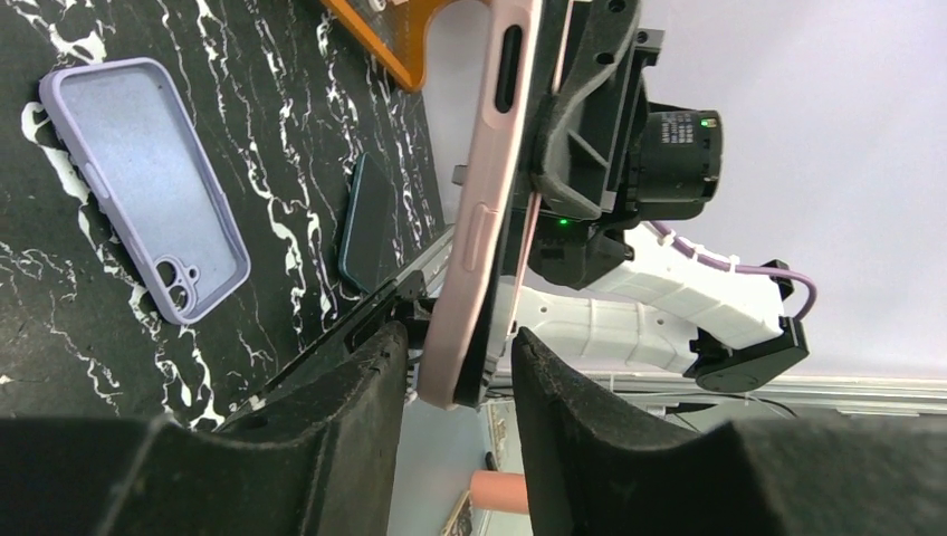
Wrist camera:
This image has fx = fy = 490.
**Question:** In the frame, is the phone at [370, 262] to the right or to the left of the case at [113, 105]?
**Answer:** right

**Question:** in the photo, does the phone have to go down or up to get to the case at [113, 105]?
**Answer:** up

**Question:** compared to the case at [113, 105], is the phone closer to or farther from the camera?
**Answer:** farther

